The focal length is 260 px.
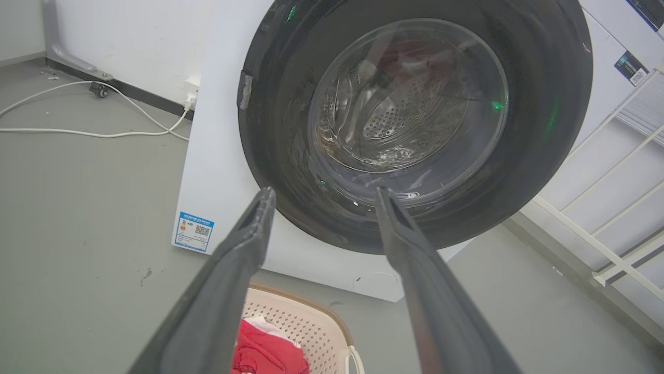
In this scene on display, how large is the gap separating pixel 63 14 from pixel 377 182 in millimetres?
1198

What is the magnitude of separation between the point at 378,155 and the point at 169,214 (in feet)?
1.88

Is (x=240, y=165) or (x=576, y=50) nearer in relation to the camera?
(x=576, y=50)

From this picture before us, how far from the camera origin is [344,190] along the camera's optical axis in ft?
1.55

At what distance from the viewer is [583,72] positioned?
12.40 inches

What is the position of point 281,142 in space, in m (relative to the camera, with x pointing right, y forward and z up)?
(-0.076, 0.395, 0.056)

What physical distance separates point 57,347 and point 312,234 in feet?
1.51

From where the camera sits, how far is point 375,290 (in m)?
0.69

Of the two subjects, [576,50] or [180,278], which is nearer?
[576,50]

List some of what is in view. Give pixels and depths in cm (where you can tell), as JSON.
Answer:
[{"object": "dark round glass door", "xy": [414, 129]}, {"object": "basket", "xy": [311, 322], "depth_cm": 49.4}]

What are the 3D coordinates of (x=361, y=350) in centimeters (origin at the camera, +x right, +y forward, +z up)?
(7.4, 60.4, -41.6)

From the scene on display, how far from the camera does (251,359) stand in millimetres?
430

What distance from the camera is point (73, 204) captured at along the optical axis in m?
0.58

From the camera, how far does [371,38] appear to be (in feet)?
1.12

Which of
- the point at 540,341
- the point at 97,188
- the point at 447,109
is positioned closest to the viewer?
the point at 447,109

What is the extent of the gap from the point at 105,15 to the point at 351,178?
1.03 m

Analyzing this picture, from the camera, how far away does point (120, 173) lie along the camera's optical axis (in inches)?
27.72

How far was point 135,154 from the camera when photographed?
2.575ft
